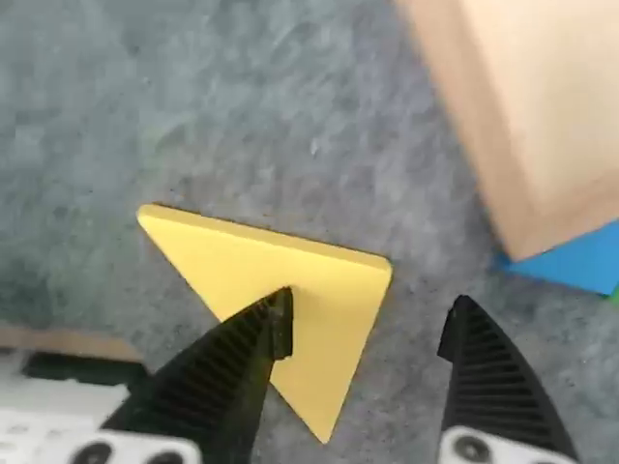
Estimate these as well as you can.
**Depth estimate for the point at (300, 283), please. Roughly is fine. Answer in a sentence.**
The camera is separated from the point at (300, 283) by 12 cm.

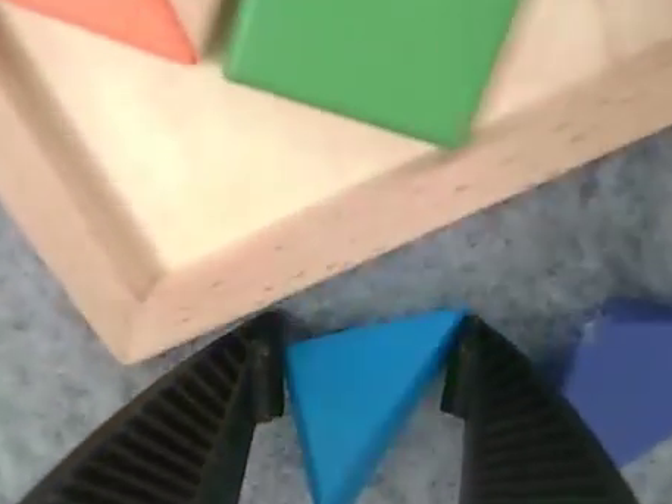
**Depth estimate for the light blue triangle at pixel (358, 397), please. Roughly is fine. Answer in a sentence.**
The camera is separated from the light blue triangle at pixel (358, 397) by 11 cm.

